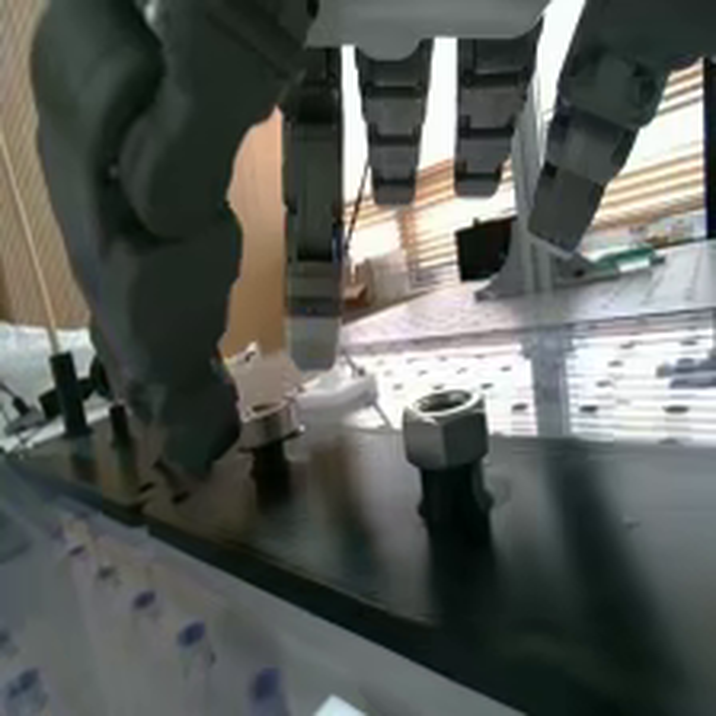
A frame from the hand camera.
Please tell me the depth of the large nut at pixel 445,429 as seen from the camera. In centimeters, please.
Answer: about 9.2 centimetres
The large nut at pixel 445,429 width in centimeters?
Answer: about 1.7 centimetres
